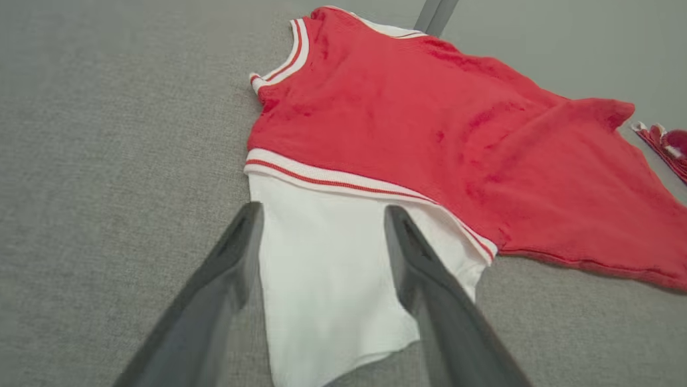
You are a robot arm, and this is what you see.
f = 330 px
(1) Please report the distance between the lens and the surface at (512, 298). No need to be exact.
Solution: Approximately 19 cm.
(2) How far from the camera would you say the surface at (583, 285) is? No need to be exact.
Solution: Approximately 21 cm.
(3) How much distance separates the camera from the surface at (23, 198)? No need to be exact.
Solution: Approximately 13 cm.
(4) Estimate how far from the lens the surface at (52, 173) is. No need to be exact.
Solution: Approximately 14 cm.
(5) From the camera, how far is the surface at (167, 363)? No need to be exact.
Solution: Approximately 6 cm.
